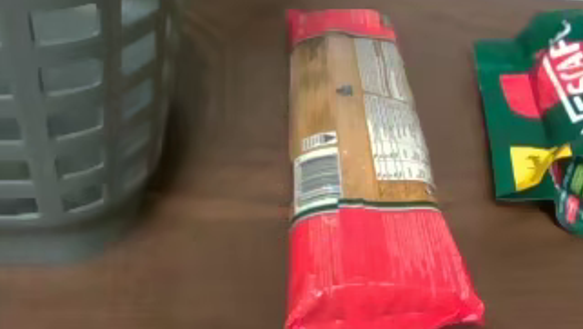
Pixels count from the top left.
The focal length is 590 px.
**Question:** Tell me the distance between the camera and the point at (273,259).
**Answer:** approx. 31.7 centimeters

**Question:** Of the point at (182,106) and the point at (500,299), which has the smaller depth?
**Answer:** the point at (500,299)

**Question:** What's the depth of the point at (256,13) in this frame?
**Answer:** approx. 52.4 centimeters

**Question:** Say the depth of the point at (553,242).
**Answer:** approx. 33.9 centimeters

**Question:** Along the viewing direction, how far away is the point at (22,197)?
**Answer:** approx. 26.2 centimeters

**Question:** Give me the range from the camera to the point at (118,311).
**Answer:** approx. 28.8 centimeters

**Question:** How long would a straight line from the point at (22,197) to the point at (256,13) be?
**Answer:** approx. 31.3 centimeters

